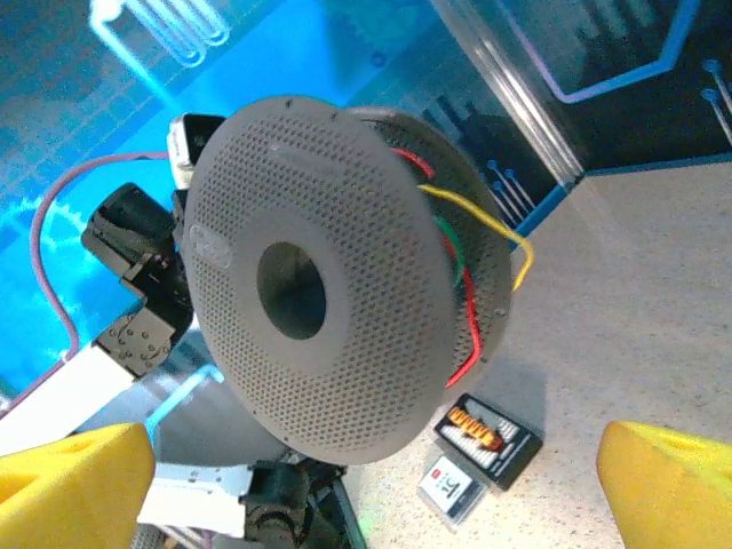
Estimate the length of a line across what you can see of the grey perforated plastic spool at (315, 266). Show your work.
Real size ≈ 18.6 cm
Edges: (263, 101), (377, 459)
Size in pixels = √((377 − 263)² + (459 − 101)²) = 376 px
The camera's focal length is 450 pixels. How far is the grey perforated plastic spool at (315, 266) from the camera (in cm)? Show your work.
Depth = focal length × real size / size in pixels = 450 × 18.6 / 376 = 22.3 cm
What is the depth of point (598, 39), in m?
0.67
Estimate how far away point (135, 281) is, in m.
0.40
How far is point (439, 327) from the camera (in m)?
0.18
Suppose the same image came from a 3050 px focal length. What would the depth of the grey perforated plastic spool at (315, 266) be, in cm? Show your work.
Depth = focal length × real size / size in pixels = 3050 × 18.6 / 376 = 150.9 cm
